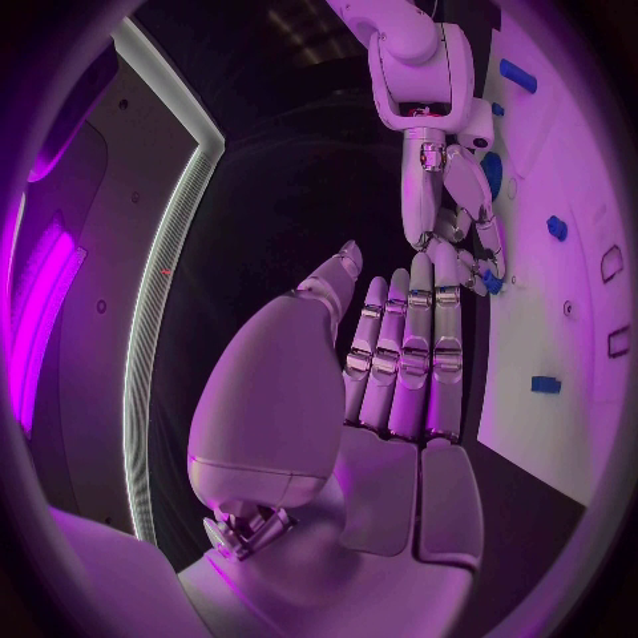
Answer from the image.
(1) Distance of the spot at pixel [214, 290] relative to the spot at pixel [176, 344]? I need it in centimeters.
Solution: About 34.8 centimeters.
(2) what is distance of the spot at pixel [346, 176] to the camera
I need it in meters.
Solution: About 0.574 meters.
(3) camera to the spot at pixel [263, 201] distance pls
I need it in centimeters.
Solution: About 69.5 centimeters.
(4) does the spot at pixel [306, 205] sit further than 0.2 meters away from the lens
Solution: Yep.
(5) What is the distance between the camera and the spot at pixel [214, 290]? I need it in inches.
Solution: About 27.4 inches.
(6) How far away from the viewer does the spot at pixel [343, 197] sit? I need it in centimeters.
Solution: About 55.7 centimeters.
